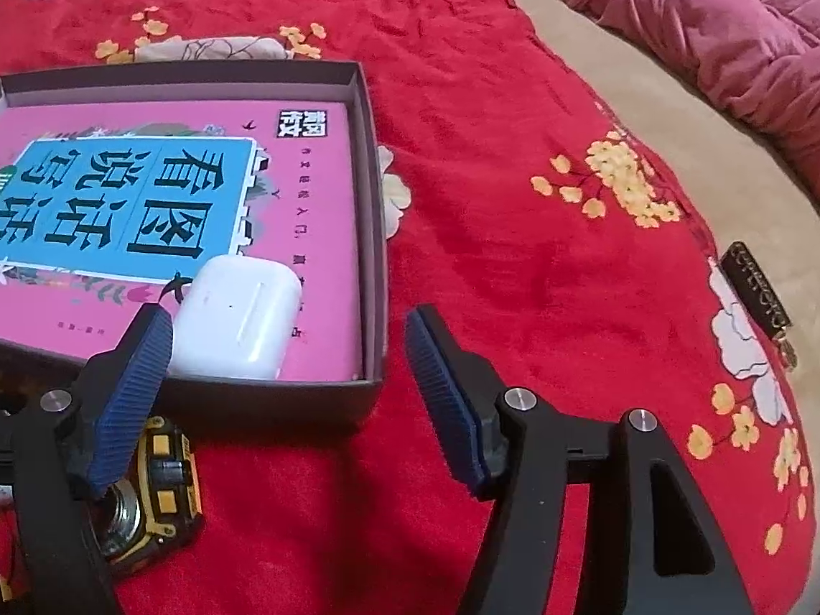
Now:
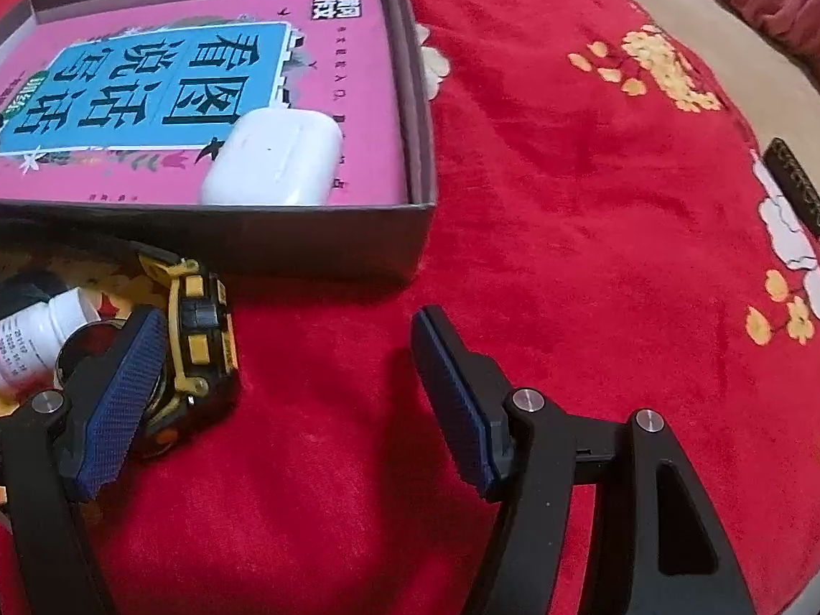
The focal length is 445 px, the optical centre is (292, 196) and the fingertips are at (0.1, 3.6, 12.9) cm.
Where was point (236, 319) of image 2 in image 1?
[202, 462]
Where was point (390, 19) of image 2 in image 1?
[356, 146]
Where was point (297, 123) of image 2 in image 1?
[258, 278]
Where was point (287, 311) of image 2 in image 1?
[248, 453]
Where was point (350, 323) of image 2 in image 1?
[305, 472]
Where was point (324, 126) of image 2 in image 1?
[284, 282]
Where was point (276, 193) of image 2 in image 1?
[236, 355]
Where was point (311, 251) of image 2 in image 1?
[269, 409]
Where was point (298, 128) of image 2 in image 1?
[259, 284]
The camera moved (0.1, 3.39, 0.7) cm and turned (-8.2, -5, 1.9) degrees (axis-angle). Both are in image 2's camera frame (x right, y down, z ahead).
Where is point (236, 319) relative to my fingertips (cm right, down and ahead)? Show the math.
In image 1: (202, 462)
Lens distortion: too large to triangulate
Depth by eye: about 14.5 cm
Right of the camera: about -1.9 cm
Down from the camera: about 4.2 cm
Offset = (right, down, depth) - fingertips = (-1.9, 4.2, 14.5) - (0.1, 3.6, 12.9) = (-2.0, 0.6, 1.6) cm
Would closing now pinch that exact spot? maybe
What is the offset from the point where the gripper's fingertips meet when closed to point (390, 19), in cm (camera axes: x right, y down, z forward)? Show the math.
In image 1: (356, 146)
Lens distortion: too large to triangulate
Depth by eye: about 24.1 cm
Right of the camera: about 5.8 cm
Down from the camera: about -10.4 cm
Offset = (right, down, depth) - fingertips = (5.8, -10.4, 24.1) - (0.1, 3.6, 12.9) = (5.7, -14.0, 11.2) cm
Would closing now pinch that exact spot? no
